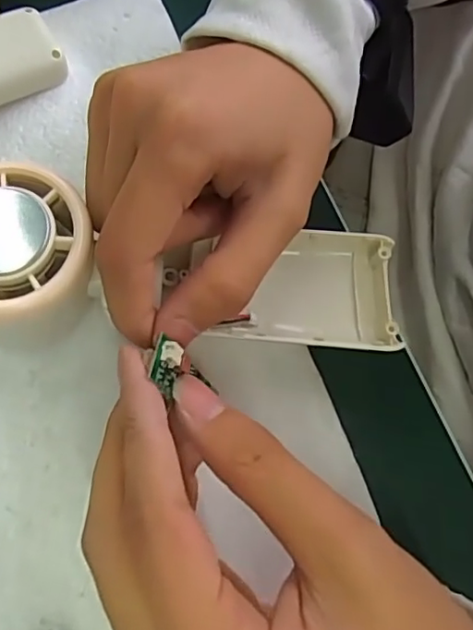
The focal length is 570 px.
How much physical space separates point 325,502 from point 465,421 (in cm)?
21.2

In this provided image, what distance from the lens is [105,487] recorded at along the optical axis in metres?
0.175

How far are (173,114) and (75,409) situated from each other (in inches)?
4.88

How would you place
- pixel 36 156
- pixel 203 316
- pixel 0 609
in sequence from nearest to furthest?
1. pixel 203 316
2. pixel 0 609
3. pixel 36 156

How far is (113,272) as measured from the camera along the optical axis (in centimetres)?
17.3

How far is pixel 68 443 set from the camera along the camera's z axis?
0.223 meters

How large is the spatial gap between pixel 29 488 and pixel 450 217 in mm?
261

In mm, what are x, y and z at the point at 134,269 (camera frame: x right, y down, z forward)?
(-31, -14, 170)

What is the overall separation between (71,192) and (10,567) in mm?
135

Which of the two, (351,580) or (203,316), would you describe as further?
(203,316)

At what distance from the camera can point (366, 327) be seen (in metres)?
0.222

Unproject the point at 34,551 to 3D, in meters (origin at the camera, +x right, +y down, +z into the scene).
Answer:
(-0.074, 0.083, 0.217)

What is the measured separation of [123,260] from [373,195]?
9.71 inches

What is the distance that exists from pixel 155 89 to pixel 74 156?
0.089 meters

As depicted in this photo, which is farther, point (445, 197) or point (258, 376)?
point (445, 197)

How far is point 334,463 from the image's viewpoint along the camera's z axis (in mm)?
238

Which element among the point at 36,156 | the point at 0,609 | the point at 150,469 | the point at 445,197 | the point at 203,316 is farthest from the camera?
the point at 445,197

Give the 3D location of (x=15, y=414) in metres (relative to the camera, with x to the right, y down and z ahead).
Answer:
(-0.086, 0.037, 0.222)

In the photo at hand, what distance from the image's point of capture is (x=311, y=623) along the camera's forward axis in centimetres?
16.1

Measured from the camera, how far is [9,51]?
230mm

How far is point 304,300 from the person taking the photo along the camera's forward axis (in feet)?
0.725

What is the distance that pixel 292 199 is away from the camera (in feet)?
0.620
